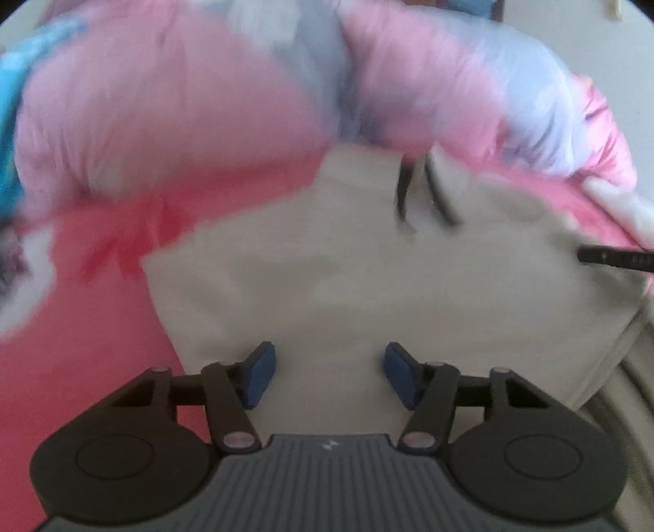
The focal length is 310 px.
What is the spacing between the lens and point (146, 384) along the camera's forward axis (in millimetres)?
81

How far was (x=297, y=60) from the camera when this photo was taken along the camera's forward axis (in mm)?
294

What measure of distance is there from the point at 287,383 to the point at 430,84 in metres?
0.39

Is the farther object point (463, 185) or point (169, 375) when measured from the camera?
point (463, 185)

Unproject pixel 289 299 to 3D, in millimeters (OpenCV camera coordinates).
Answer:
(-22, 12, 169)

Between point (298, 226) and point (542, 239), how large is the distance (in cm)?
22.7

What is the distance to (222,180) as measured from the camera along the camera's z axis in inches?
11.88

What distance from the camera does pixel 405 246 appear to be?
0.697 feet

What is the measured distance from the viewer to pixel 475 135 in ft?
1.29

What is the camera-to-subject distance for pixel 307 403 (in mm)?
127

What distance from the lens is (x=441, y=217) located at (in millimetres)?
281

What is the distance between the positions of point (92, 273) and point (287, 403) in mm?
194

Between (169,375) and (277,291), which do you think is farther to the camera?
(277,291)

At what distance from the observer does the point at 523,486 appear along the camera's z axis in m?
0.04

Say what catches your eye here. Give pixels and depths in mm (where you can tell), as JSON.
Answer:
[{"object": "pink bedsheet", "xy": [61, 368]}, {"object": "beige jacket", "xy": [327, 278], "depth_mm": 179}, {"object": "blue cloth", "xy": [8, 135]}, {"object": "collar", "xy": [409, 188], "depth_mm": 281}]

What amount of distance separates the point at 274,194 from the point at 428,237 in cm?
15.4

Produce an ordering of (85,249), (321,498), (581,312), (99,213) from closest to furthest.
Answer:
(321,498)
(581,312)
(85,249)
(99,213)

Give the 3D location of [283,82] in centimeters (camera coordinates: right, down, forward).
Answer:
(-5.3, -22.4, 29.4)
